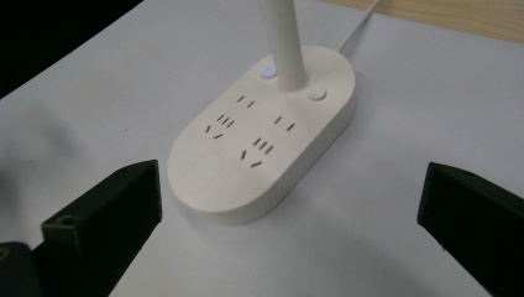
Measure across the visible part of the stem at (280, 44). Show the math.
Actual size ≈ 2.1 cm
Edge pixels: (270, 46), (299, 41)
Apparent size = √((299 − 270)² + (46 − 41)²) = 29 px
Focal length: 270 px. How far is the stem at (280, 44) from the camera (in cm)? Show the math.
Depth = focal length × actual size / apparent size = 270 × 2.1 / 29 = 19.6 cm
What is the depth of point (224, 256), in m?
0.19
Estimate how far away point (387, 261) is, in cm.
16.5
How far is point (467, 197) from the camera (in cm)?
7.4
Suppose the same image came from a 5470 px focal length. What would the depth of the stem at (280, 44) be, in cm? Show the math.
Depth = focal length × actual size / apparent size = 5470 × 2.1 / 29 = 396.1 cm
